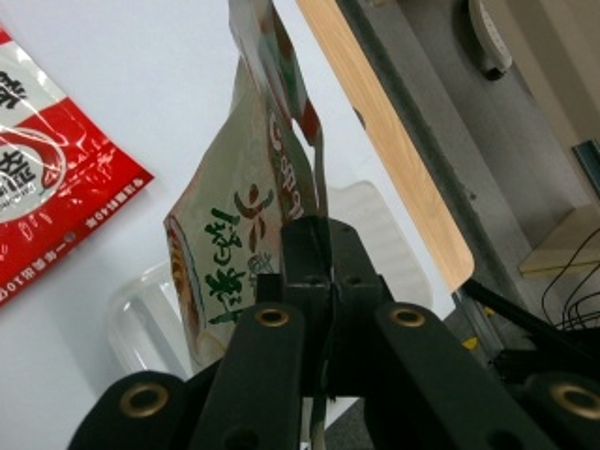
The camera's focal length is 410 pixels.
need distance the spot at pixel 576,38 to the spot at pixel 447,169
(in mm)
It comes to 518 millimeters.

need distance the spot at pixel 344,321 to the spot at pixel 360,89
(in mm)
It comes to 492 millimeters.

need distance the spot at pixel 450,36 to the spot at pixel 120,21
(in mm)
It comes to 1670 millimeters.

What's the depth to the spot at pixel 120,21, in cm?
The spot at pixel 120,21 sits about 36.6 centimeters away.

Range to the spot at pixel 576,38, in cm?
About 115.1 centimeters.

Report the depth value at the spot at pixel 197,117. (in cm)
It's 38.1 centimeters away.

